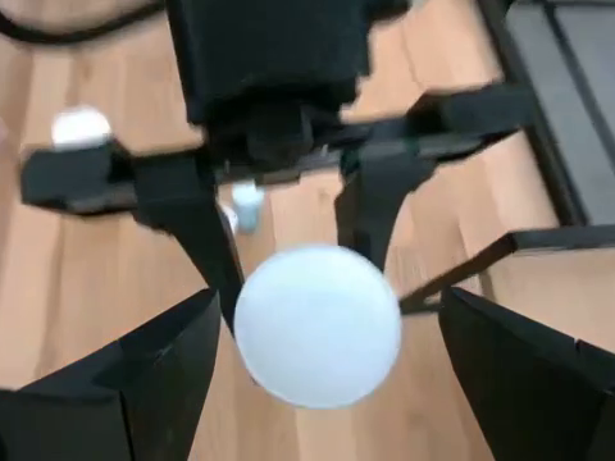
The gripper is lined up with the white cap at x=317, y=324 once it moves 0.2 centimetres to the left and 1.1 centimetres down.
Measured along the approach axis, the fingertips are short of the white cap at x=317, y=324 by 0.7 centimetres.
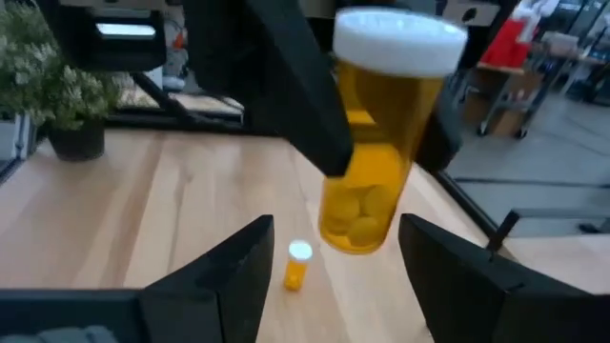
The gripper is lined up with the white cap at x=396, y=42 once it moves 0.6 centimetres to the right and 5.8 centimetres up.
